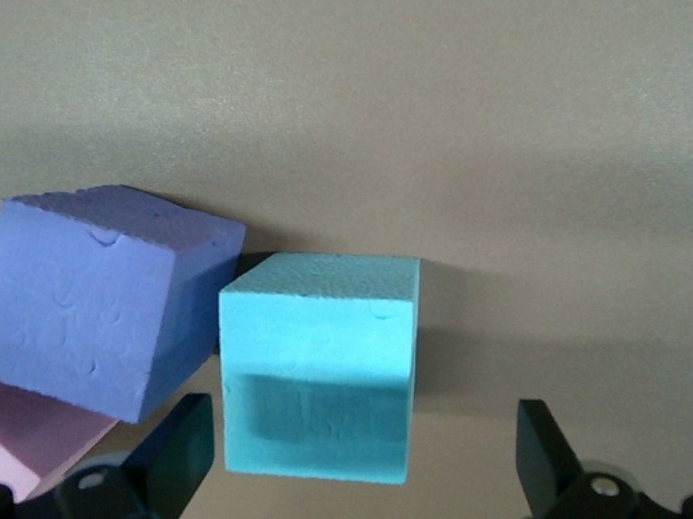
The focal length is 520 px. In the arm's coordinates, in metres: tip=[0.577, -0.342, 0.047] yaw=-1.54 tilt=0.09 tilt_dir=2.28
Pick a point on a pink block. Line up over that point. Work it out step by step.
Pink block: pixel (27, 436)
Going straight down, the gripper lands at: (365, 425)
Offset right in the picture ≈ -0.119 m
Offset up in the picture ≈ -0.010 m
Picture right, in the arm's axes = (cos(yaw), sin(yaw)) = (cos(-1.54), sin(-1.54)) = (0.031, -1.000)
Picture up, in the arm's axes = (-sin(yaw), cos(yaw)) = (1.000, 0.031)
Move = offset right × picture right + offset up × picture up = -0.119 × (0.031, -1.000) + (-0.010) × (1.000, 0.031) = (-0.014, 0.119) m
New position = tip + move = (0.577, -0.342) + (-0.014, 0.119) = (0.563, -0.223) m
Distance to move = √((-0.014)² + 0.119²) = 0.120 m
Already lined up (within 0.02 m)? 0.120 ≥ 0.02, so no
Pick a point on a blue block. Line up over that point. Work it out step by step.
Blue block: pixel (318, 330)
Going straight down, the gripper lands at: (365, 425)
Offset right in the picture ≈ -0.012 m
Offset up in the picture ≈ 0.033 m
Picture right, in the arm's axes = (cos(yaw), sin(yaw)) = (cos(-1.54), sin(-1.54)) = (0.031, -1.000)
Picture up, in the arm's axes = (-sin(yaw), cos(yaw)) = (1.000, 0.031)
Move = offset right × picture right + offset up × picture up = -0.012 × (0.031, -1.000) + 0.033 × (1.000, 0.031) = (0.033, 0.013) m
New position = tip + move = (0.577, -0.342) + (0.033, 0.013) = (0.610, -0.329) m
Distance to move = √(0.033² + 0.013²) = 0.035 m
Already lined up (within 0.02 m)? 0.035 ≥ 0.02, so no
